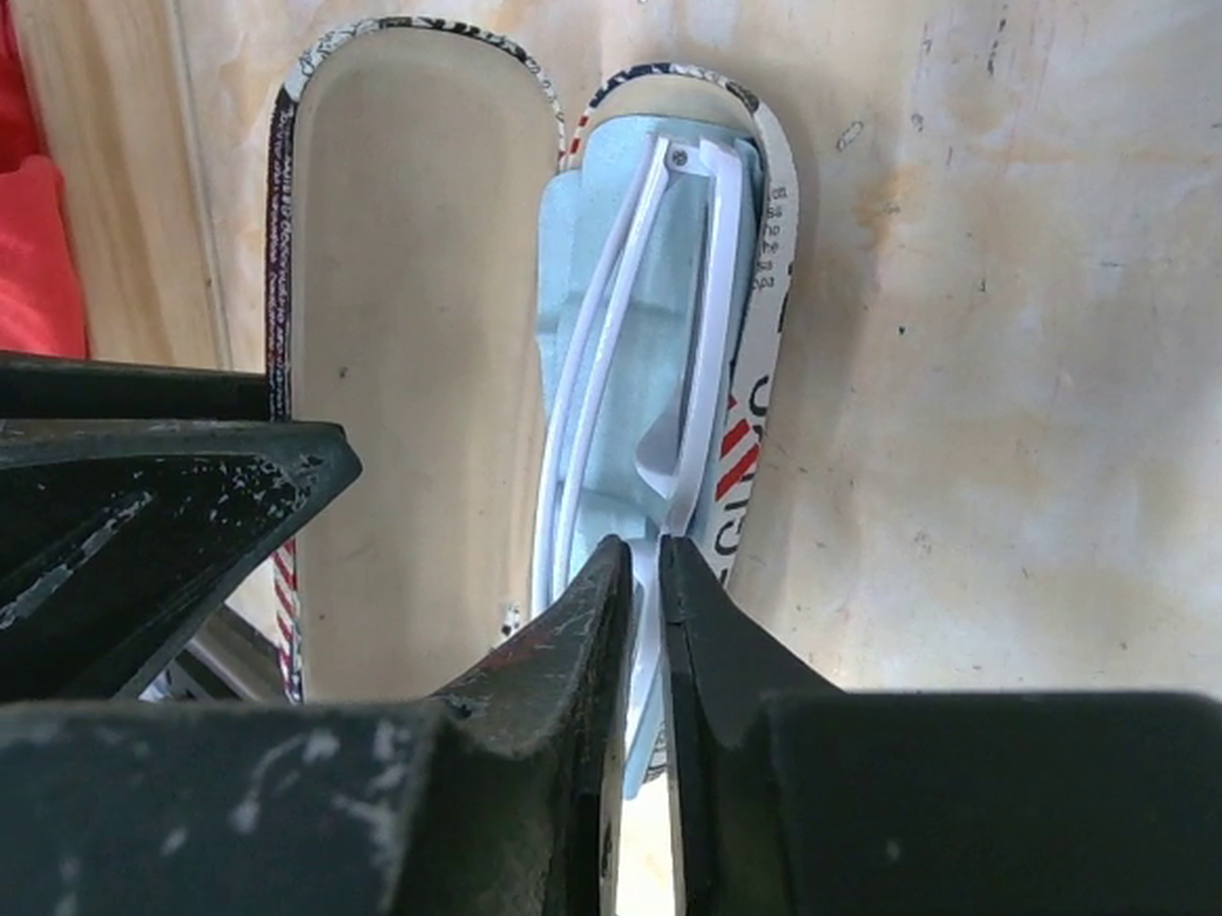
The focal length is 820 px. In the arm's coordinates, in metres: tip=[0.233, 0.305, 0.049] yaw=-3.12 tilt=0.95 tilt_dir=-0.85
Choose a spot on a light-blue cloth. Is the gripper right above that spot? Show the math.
Light-blue cloth: at (617, 506)
Going straight down, the gripper lands at: (773, 508)
Error right in the image ≈ -0.007 m
Error up in the image ≈ 0.008 m
Image right, in the arm's axes = (cos(yaw), sin(yaw)) = (cos(-3.12), sin(-3.12)) = (-1.000, -0.022)
Image up, in the arm's axes = (-sin(yaw), cos(yaw)) = (0.022, -1.000)
Move = error right * image right + error up * image up = -0.007 * (-1.000, -0.022) + 0.008 * (0.022, -1.000) = (0.007, -0.008) m
New position = tip + move = (0.233, 0.305) + (0.007, -0.008) = (0.240, 0.297) m
Distance to move = sqrt(0.007^2 + (-0.008)^2) = 0.011 m
Lined up (within 0.02 m)? 0.011 < 0.02, so yes
